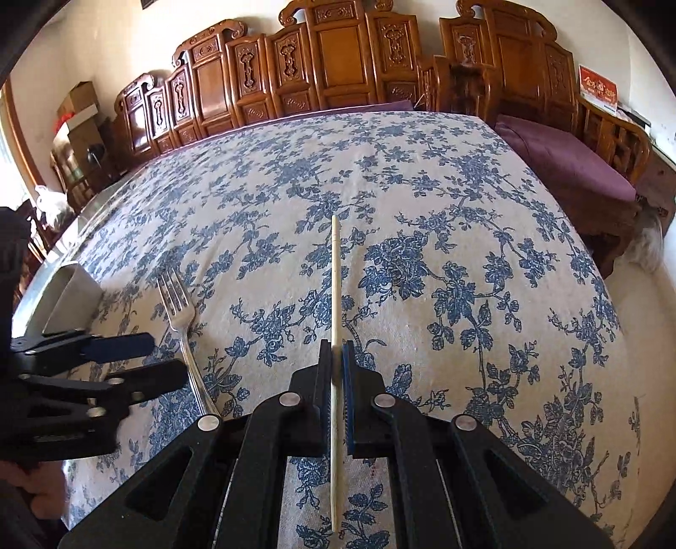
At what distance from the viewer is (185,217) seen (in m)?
0.296

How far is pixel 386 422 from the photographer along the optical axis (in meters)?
0.072

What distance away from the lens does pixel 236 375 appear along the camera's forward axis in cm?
14.9

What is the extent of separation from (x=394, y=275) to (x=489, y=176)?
0.200 m

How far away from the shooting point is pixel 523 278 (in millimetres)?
158

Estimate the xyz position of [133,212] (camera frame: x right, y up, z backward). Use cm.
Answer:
(-39.3, 14.0, -37.7)

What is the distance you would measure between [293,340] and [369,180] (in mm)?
195

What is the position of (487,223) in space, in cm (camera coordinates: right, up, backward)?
(13.5, 5.5, -19.9)

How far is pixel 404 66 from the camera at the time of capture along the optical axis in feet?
2.580

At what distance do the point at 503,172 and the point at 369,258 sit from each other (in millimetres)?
231

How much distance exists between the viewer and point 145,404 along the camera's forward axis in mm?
139

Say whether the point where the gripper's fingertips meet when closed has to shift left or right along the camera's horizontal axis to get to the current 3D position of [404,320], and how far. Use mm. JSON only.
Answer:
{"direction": "right", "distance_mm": 40}

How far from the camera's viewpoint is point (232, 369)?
0.152 meters

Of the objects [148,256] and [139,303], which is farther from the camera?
[148,256]

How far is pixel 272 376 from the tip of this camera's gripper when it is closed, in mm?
46

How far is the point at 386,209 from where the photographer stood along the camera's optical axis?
9.05 inches

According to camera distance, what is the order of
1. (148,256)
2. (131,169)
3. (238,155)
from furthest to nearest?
(131,169), (238,155), (148,256)

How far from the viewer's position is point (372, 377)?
0.095 metres

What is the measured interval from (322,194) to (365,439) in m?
0.244

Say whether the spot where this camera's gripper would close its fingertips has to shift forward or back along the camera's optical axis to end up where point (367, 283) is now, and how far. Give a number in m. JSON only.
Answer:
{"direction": "forward", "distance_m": 0.050}

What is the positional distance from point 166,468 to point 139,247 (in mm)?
340

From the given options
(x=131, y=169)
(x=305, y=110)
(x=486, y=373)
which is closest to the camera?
(x=486, y=373)

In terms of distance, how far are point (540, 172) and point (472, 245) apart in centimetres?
57.2

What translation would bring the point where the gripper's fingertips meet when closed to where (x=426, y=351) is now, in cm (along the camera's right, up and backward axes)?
(5.1, -0.2, -1.0)

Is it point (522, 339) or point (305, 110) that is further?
point (305, 110)

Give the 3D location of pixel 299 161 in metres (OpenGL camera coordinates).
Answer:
(-0.052, 0.173, -0.334)

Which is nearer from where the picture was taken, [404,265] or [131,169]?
[404,265]
